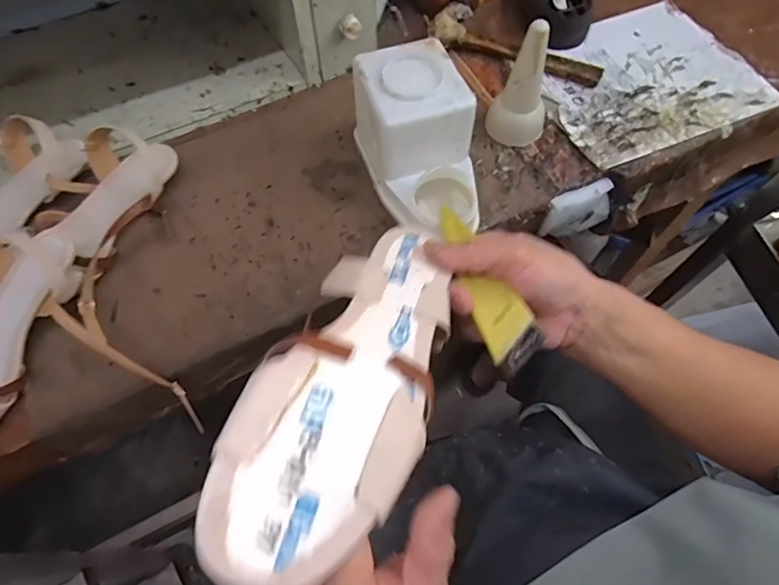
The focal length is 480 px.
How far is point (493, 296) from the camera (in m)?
0.320
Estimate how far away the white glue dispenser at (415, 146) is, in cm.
51.1
